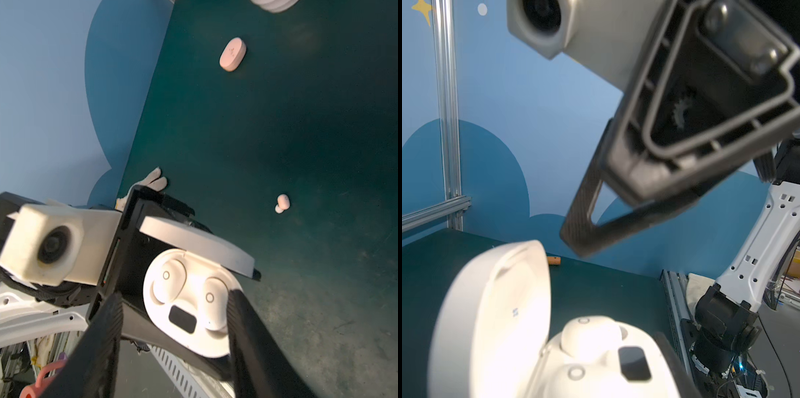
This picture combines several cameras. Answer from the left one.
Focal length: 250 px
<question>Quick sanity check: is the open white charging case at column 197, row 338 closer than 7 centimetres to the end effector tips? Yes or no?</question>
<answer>Yes</answer>
